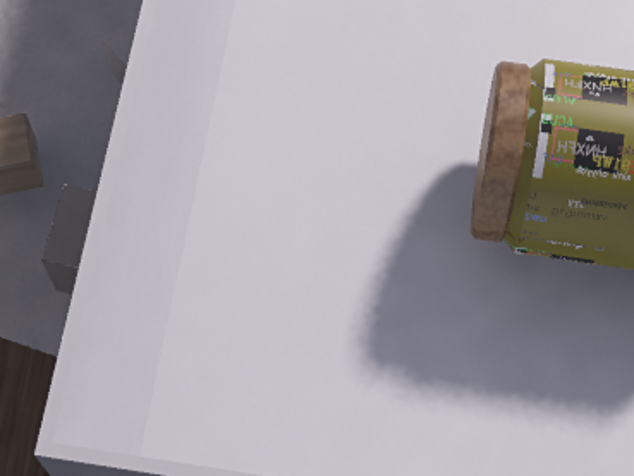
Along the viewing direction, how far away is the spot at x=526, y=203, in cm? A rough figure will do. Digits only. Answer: 59
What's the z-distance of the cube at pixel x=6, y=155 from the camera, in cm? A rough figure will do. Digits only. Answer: 65
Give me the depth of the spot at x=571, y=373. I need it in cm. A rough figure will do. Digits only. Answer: 63
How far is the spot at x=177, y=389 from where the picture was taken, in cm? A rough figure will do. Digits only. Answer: 63
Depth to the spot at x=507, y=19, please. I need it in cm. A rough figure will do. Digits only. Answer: 71
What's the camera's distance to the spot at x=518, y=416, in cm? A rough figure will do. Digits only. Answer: 62
